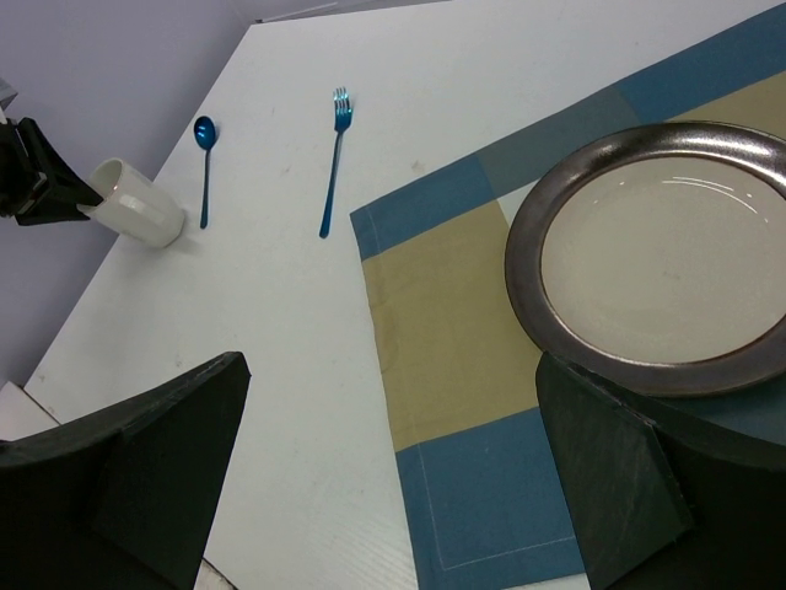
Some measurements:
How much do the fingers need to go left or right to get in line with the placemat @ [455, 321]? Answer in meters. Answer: right by 0.056 meters
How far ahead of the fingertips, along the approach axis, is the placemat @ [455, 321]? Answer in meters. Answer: 0.176 meters
